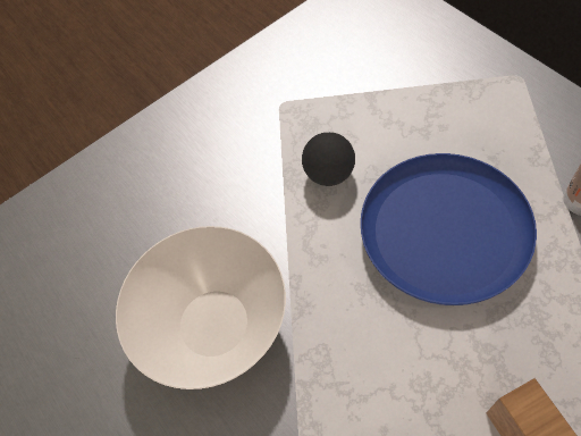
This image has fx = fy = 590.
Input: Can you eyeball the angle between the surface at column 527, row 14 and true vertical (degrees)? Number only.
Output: 0
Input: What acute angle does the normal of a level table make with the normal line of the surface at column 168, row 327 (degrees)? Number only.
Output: 46
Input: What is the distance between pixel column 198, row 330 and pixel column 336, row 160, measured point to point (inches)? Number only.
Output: 10
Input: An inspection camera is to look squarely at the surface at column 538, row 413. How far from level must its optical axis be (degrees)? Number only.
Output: 90
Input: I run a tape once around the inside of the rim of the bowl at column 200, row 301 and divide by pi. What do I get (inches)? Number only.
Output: 7
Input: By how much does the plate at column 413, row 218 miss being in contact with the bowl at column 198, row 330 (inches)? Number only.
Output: 4
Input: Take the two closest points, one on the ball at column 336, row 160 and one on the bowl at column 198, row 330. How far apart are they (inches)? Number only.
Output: 5
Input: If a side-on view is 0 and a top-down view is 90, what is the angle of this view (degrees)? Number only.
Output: 60
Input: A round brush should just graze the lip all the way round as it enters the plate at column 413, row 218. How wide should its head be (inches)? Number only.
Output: 8
